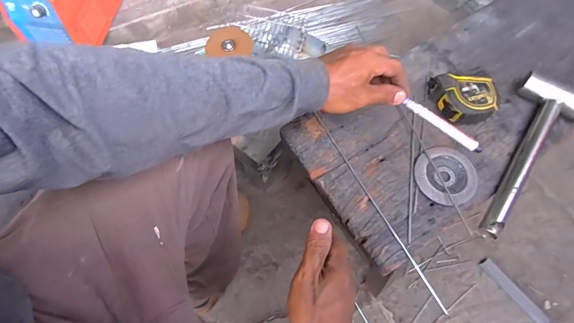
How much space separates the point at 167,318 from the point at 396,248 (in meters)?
0.28

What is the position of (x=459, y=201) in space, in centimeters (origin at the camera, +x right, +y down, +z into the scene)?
(22.6, 5.2, 45.5)

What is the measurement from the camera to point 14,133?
224mm

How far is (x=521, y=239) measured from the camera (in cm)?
83.7

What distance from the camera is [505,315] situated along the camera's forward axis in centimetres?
76.5

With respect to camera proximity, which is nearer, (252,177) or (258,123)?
(258,123)

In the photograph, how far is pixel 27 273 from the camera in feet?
1.23

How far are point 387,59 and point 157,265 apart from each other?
344 mm

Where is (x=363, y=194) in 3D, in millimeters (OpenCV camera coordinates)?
(103, 45, 468)

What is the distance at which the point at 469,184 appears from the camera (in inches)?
18.28

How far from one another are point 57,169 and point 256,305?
61.5 centimetres

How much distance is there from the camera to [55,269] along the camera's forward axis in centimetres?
38.4

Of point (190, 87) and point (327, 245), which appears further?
point (327, 245)

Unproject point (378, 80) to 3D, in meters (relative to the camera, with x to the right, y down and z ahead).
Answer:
(0.108, -0.096, 0.409)

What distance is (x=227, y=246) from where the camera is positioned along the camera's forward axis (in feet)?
2.03

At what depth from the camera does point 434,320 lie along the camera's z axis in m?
0.77

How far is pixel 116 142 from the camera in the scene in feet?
0.98

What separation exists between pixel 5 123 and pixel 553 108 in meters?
0.62

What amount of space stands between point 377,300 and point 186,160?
1.905 feet

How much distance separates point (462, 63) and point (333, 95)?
0.31m

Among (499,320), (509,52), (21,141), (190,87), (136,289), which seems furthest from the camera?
(499,320)

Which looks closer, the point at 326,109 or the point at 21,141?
the point at 21,141

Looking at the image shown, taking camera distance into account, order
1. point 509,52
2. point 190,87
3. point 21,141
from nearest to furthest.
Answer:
point 21,141, point 190,87, point 509,52
